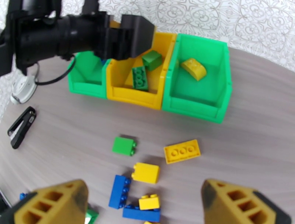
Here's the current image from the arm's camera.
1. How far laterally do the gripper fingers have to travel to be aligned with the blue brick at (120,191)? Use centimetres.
Approximately 4.8 centimetres left.
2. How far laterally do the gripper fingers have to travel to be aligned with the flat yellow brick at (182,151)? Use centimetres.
Approximately 6.5 centimetres right.
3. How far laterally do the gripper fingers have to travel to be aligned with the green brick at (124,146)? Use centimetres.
Approximately 4.4 centimetres left.
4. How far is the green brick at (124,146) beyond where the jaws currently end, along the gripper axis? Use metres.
Around 0.172 metres to go.
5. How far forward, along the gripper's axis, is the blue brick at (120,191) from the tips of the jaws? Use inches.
Estimated 3.6 inches.
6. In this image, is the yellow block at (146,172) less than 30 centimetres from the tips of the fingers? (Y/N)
Y.
